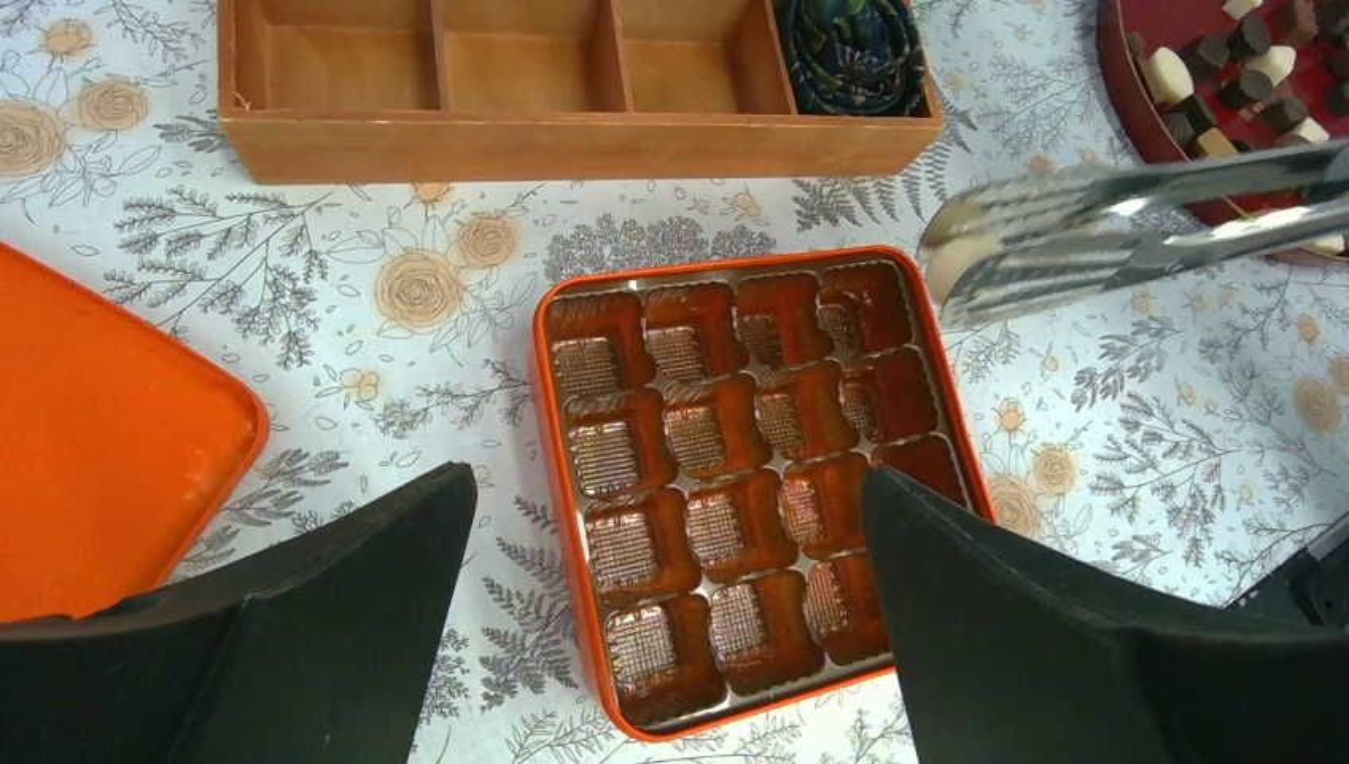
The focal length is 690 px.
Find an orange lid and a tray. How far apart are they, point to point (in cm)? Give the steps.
Orange lid: pixel (132, 428), depth ≈ 27.5 cm
Tray: pixel (742, 378), depth ≈ 32.5 cm
Difference in the image plane ≈ 25.3 cm
Depth difference = 32.5 − 27.5 = 5.0 cm
Total distance = √(difference in the image plane² + depth difference²) = √(25.3² + 5.0²) = 25.8 cm
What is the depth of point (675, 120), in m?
0.325
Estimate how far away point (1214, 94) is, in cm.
49.5
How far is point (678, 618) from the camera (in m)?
0.302
